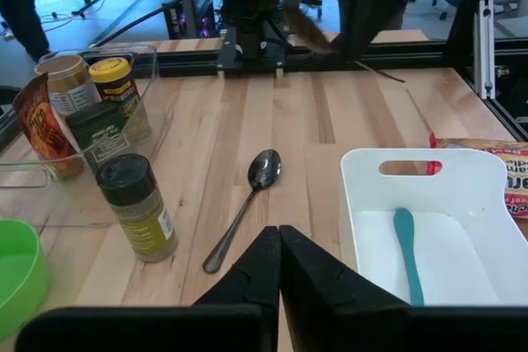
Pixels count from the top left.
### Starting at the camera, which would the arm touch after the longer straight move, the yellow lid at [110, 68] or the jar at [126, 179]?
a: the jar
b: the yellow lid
b

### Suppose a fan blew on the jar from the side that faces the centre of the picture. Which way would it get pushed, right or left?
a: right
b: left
b

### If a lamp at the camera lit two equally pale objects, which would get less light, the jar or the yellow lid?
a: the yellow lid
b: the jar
a

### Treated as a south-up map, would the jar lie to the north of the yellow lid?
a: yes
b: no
a

